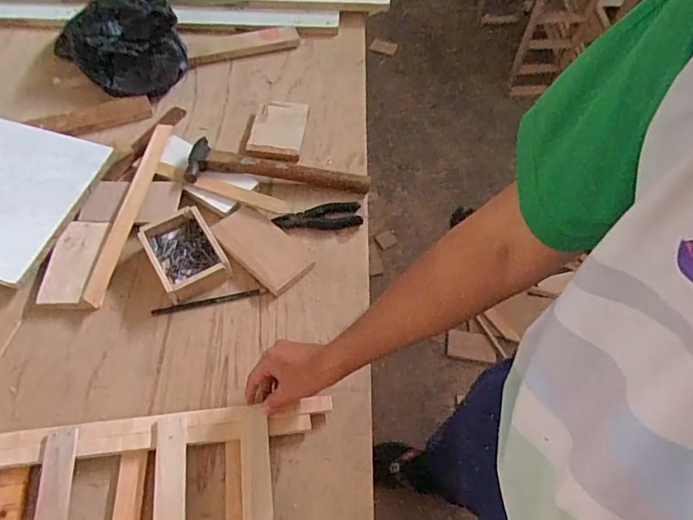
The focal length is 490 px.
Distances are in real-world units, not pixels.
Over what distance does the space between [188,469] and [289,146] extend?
1.777ft

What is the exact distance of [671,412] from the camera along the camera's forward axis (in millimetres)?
234

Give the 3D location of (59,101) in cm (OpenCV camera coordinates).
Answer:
(-53.8, -29.7, 91.3)

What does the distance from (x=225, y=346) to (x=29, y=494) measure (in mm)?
277

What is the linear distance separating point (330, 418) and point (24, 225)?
55.3cm

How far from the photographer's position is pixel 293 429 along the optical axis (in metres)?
0.616

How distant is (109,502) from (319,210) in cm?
49.0

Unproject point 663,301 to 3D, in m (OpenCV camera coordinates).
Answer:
(0.157, 0.021, 0.244)

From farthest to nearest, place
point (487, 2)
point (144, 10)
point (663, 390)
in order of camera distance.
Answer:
1. point (487, 2)
2. point (144, 10)
3. point (663, 390)

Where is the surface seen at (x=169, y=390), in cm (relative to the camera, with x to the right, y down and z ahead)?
(-23.5, 17.3, 64.7)

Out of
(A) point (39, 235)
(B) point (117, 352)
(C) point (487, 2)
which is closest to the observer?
(B) point (117, 352)

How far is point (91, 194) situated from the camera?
796 millimetres

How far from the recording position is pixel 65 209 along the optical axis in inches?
30.51

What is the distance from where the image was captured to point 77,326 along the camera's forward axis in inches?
27.15

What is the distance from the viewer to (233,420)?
24.10 inches

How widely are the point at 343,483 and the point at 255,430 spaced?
0.412 feet

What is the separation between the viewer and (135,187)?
0.807m

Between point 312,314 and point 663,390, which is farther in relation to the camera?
point 312,314

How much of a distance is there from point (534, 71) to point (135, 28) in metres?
1.668

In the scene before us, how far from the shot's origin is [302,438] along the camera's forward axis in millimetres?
617

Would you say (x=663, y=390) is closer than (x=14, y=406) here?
Yes

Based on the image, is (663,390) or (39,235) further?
(39,235)

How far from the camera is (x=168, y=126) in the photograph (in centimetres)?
87.3
